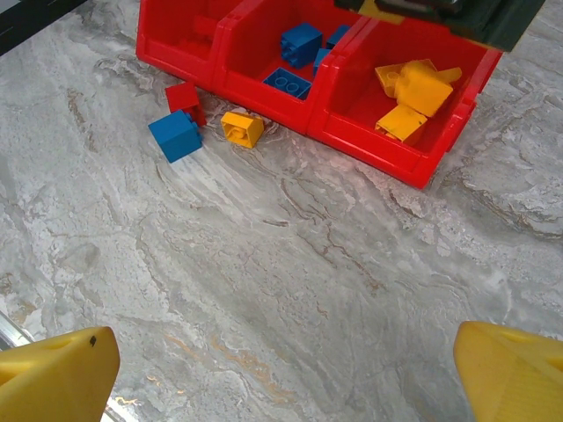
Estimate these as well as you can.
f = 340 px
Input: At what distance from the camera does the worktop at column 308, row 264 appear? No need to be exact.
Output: 30 centimeters
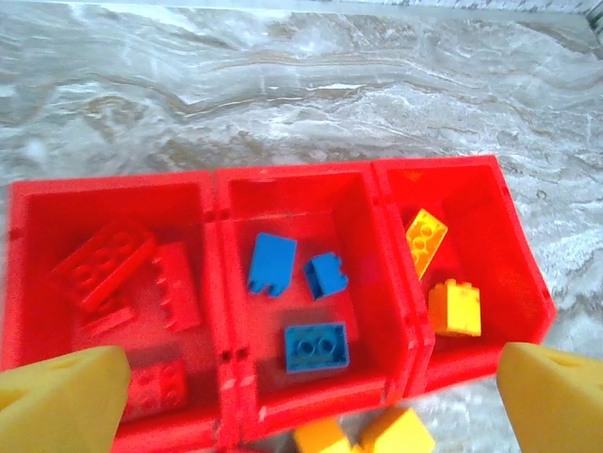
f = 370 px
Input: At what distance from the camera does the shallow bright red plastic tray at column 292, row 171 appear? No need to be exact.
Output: 27 centimeters
